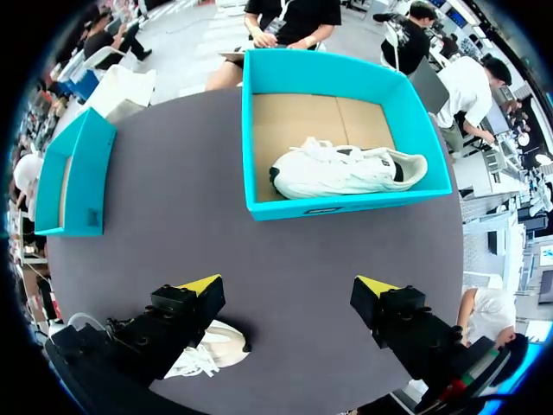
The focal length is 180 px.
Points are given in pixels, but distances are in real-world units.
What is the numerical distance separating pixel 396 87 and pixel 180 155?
1.780ft

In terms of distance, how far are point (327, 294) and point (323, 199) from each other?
8.61 inches

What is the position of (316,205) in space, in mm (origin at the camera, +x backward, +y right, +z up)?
(-214, 33, 9)

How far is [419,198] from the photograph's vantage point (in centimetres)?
26.6

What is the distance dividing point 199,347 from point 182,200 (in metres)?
0.274

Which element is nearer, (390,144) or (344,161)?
(344,161)

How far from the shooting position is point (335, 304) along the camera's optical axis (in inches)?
12.94

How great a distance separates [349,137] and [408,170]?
15.2 centimetres

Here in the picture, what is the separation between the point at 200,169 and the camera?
32.5 cm

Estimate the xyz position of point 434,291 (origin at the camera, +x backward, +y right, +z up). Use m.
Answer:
(-0.367, 0.424, -0.231)

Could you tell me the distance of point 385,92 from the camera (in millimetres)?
349

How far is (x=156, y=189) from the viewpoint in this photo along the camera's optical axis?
0.307 m

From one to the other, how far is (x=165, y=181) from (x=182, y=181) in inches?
1.72

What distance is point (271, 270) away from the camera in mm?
322

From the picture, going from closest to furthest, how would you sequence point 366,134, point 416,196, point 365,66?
point 416,196 → point 365,66 → point 366,134

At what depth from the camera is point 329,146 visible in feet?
0.875

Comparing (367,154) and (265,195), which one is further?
(265,195)

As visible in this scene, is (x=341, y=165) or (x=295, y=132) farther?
(x=295, y=132)

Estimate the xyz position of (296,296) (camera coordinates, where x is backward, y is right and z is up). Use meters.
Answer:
(-0.321, 0.015, -0.160)

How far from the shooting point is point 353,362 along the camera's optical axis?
0.314 meters

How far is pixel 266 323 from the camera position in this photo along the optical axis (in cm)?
30.6

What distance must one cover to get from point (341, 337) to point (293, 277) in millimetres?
188

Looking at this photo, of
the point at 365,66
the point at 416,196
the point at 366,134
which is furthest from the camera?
the point at 366,134
